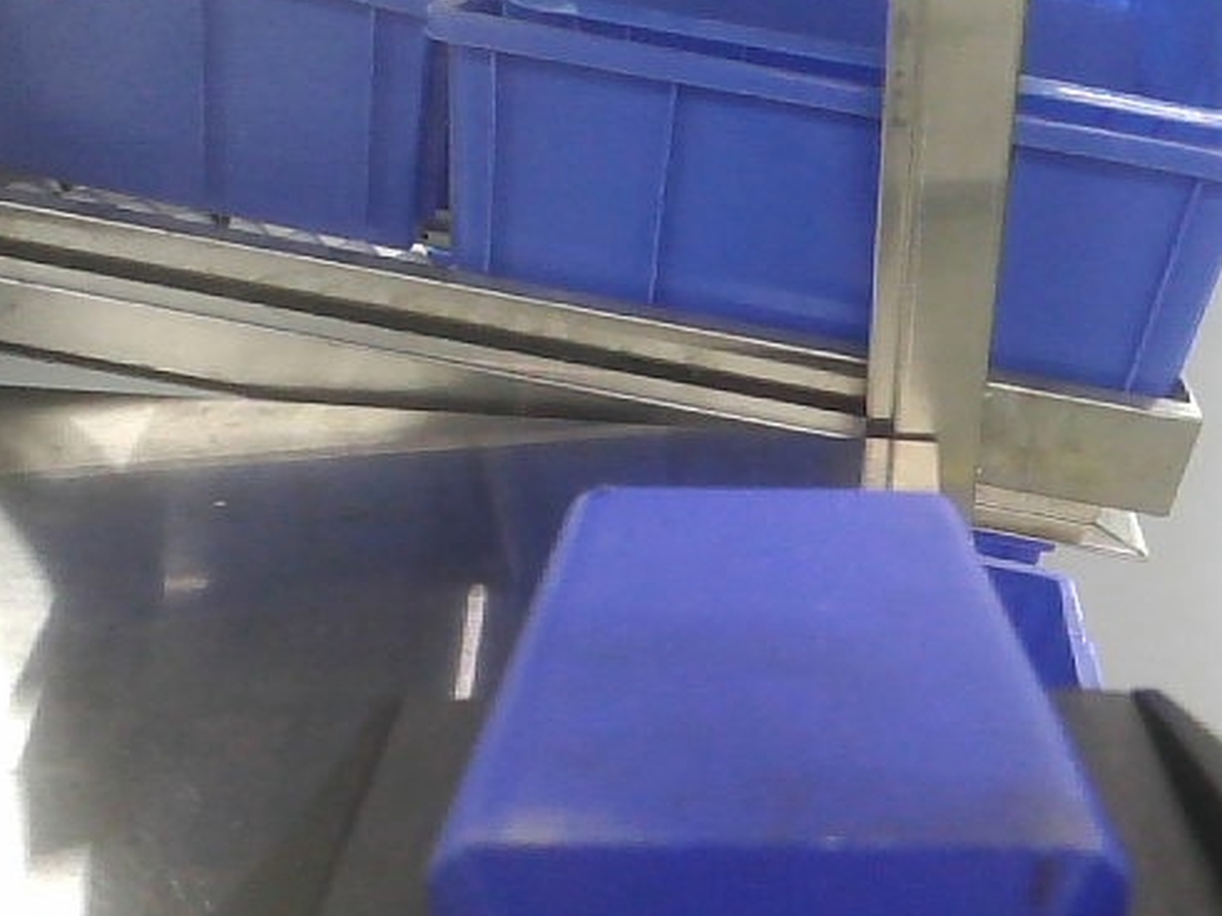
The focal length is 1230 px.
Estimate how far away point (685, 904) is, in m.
0.071
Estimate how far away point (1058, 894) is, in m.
0.070
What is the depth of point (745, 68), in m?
0.663
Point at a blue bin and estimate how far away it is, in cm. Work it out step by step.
Pixel: (775, 830)
Edge pixels: (461, 785), (1086, 785)
Apparent size = 1086 - 461 = 625 px
Actual size ≈ 3.9 cm
Depth = focal length × actual size / apparent size = 1230 × 3.9 / 625 = 7.7 cm
